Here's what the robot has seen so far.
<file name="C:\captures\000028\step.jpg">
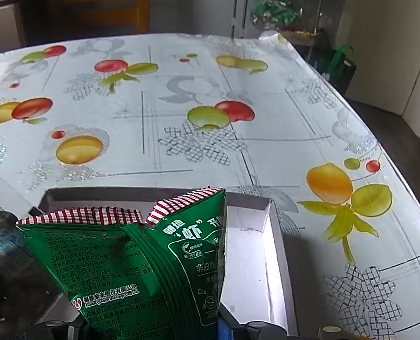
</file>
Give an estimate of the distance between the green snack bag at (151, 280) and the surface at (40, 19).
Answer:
Around 139.3 cm
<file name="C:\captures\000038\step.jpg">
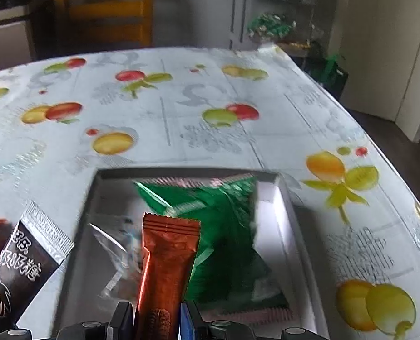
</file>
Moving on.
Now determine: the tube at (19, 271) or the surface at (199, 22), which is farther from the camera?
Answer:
The surface at (199, 22)
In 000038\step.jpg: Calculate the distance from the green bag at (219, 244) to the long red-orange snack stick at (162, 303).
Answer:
Around 8.1 cm
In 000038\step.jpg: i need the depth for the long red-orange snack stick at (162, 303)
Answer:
Around 13.5 cm
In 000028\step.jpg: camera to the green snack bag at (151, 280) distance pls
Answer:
Around 10.9 cm
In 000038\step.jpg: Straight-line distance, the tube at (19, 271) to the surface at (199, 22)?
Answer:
Around 154.4 cm
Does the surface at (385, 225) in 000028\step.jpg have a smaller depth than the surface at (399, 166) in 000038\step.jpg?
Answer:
Yes
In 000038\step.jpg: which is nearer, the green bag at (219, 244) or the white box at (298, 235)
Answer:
The green bag
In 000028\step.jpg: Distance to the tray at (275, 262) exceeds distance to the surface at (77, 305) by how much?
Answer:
Around 14.7 cm
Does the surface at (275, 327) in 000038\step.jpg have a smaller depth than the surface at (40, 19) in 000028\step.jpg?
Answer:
Yes
